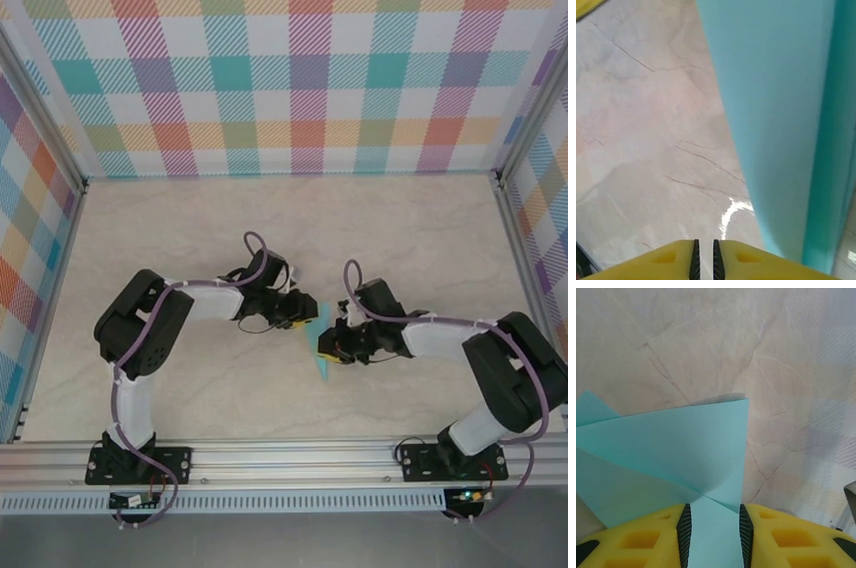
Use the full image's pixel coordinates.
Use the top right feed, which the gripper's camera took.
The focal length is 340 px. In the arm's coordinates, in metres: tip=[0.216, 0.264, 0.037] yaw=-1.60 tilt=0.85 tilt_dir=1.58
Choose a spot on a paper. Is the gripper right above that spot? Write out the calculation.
Paper: pixel (774, 73)
Going straight down, the gripper lands at: (773, 208)
Gap right in the image ≈ -0.003 m
Gap up in the image ≈ 0.044 m
Image right, in the arm's axes = (cos(yaw), sin(yaw)) = (cos(-1.60), sin(-1.60)) = (-0.029, -1.000)
Image up, in the arm's axes = (-sin(yaw), cos(yaw)) = (1.000, -0.029)
Move = gap right · image right + gap up · image up = -0.003 · (-0.029, -1.000) + 0.044 · (1.000, -0.029) = (0.044, 0.002) m
Goal = tip + move = (0.216, 0.264) + (0.044, 0.002) = (0.260, 0.266) m
Distance to move = √(0.044² + 0.002²) = 0.044 m
Lined up (within 0.02 m)? 0.044 ≥ 0.02, so no
